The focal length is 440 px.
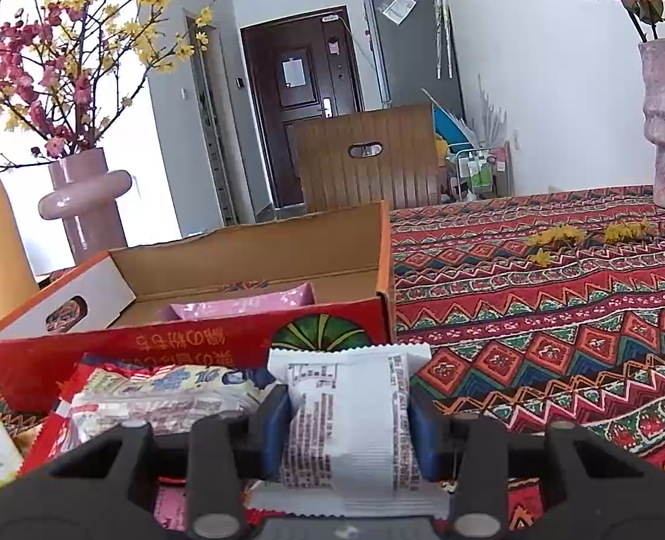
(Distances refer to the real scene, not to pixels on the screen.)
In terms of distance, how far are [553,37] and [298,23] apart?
3.815 metres

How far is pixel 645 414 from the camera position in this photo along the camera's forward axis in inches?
7.08

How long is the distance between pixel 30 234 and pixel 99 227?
3260mm

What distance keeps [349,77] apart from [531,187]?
340.1cm

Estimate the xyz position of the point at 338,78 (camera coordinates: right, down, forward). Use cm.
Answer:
(4.8, -208.0, 450.9)

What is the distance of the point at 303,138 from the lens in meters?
1.232

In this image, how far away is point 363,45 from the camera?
418.7 cm

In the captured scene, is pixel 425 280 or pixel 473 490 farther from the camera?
pixel 425 280

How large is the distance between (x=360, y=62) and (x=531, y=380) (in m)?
4.753

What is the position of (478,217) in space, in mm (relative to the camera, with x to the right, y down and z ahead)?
(199, -73, 583)

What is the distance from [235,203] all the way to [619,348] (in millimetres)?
3809

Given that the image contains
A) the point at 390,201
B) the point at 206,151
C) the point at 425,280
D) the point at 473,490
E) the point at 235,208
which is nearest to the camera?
the point at 473,490

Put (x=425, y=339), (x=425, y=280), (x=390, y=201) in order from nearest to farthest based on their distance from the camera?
(x=425, y=339) < (x=425, y=280) < (x=390, y=201)

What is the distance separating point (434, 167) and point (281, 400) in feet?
3.710

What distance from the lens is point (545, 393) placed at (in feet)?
0.725

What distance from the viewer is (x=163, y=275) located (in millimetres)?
483

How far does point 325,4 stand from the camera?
13.142 feet

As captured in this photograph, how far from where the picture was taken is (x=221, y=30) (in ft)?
12.324

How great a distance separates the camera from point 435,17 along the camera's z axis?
263.9 cm

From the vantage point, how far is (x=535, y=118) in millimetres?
1464

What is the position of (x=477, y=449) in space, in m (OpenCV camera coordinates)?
(0.028, 0.035, 0.078)

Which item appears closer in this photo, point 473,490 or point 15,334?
point 473,490

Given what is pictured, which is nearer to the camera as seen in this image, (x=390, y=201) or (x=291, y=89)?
(x=390, y=201)
